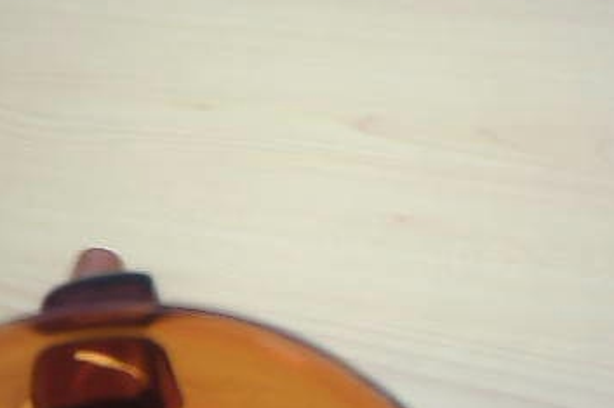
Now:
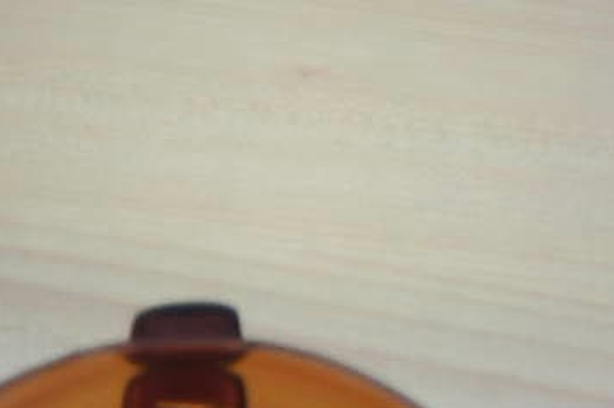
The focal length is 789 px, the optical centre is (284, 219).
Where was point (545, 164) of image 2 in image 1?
[539, 277]
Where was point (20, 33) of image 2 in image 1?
[236, 195]
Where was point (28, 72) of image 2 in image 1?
[245, 220]
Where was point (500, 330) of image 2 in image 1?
[502, 371]
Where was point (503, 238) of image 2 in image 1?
[509, 322]
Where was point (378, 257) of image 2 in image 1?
[440, 331]
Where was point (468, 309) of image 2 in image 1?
[487, 360]
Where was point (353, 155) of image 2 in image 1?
[428, 272]
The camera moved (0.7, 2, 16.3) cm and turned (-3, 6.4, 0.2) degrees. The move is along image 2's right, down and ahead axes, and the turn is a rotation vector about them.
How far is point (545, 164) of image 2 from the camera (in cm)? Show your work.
Match in image 1: (539, 277)
Lens distortion: small
Without the rotation = (539, 277) rotated by (3, -6.4, -0.2) degrees = (444, 234)
Shift in x = 444 − 545 = -101 px
Pixels from centre = 444 − 284 = 160 px
Depth = (focal length × move right − pixels from centre × move ahead) ÷ shift = (789 × 0.7 − 160 × 16.3) ÷ (-101) = (552.3 − 2608) ÷ (-101) = -2055.7 ÷ (-101) = 20.4 cm
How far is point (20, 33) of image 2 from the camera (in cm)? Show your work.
Match in image 1: (236, 195)
Lens distortion: small
Without the rotation = (236, 195) rotated by (3, -6.4, -0.2) degrees = (146, 153)
Shift in x = 146 − 20 = 126 px
Pixels from centre = 146 − 284 = -138 px
Depth = (focal length × move right − pixels from centre × move ahead) ÷ shift = (789 × 0.7 − (-138) × 16.3) ÷ 126 = (552.3 − (-2249.4)) ÷ 126 = 2801.7 ÷ 126 = 22.2 cm
